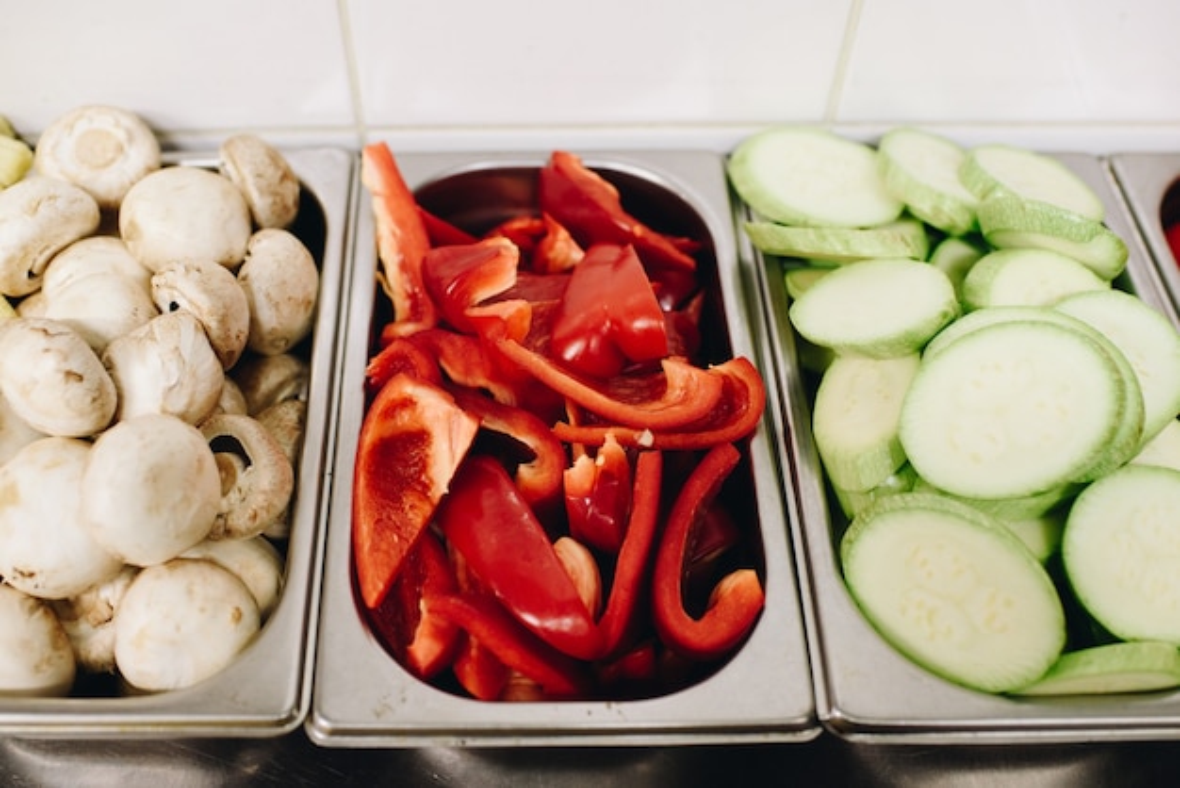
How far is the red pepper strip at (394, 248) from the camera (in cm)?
44.6
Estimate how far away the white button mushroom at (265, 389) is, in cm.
42.7
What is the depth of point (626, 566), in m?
0.376
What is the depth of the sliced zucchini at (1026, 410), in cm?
37.6
